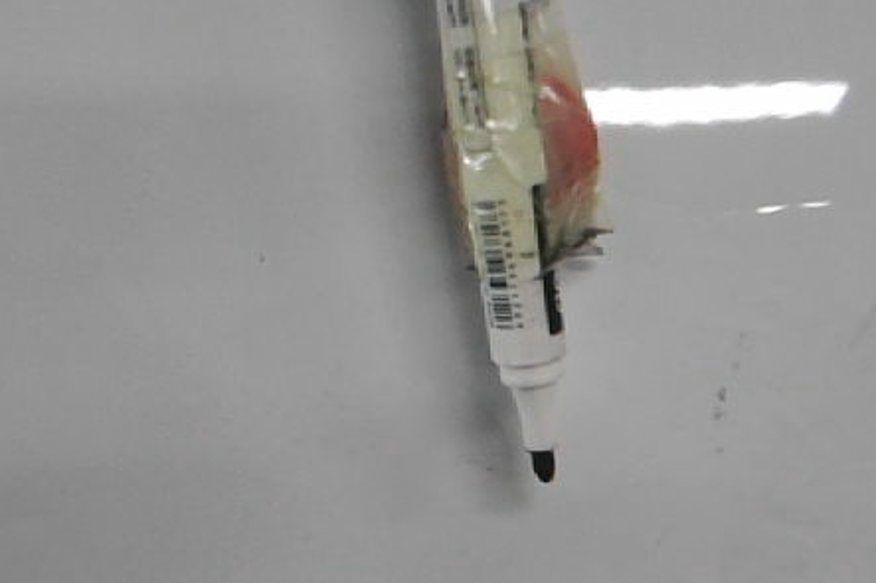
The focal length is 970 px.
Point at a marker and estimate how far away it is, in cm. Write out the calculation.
Position in the image: (491, 99)
Edge pixels: (471, 242), (545, 232)
Size in the image = √((545 − 471)² + (242 − 232)²) = 75 px
Physical size ≈ 1.4 cm
Distance from the camera = focal length × physical size / size in the image = 970 × 1.4 / 75 = 18.1 cm
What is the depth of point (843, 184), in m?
0.203
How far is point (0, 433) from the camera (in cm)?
20.1
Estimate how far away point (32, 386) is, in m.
0.199
